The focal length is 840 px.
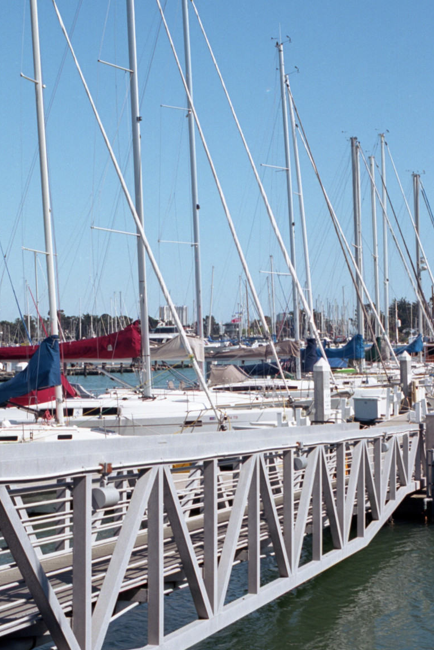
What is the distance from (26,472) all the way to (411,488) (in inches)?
601

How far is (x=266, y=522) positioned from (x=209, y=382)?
22.8 m

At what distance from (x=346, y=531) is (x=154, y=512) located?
23.9ft

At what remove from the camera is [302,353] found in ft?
128

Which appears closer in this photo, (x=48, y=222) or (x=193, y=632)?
(x=193, y=632)

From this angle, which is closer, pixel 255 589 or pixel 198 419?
pixel 255 589

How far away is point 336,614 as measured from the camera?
586 inches

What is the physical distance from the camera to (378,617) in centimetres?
1467

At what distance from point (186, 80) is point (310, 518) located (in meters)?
22.8

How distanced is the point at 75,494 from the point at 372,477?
34.8ft

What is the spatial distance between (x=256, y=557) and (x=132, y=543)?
11.6 ft

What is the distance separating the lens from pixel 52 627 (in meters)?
7.17

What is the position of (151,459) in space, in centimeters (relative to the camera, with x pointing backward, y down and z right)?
(-819, 129, -63)

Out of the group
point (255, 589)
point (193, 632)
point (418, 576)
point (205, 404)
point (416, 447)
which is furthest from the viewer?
point (205, 404)

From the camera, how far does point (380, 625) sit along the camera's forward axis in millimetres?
14265

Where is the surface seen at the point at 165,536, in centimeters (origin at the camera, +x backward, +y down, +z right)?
(-1142, 284, -69)

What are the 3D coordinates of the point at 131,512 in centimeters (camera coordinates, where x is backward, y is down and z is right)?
(-789, 174, -80)

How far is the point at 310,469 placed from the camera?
13.0 m

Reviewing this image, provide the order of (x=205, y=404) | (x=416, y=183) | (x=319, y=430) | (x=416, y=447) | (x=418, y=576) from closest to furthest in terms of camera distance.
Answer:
1. (x=319, y=430)
2. (x=418, y=576)
3. (x=416, y=447)
4. (x=205, y=404)
5. (x=416, y=183)

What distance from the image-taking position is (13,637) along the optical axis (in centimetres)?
802

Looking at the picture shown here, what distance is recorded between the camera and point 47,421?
23996mm

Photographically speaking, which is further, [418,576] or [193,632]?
[418,576]

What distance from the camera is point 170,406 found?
2599cm
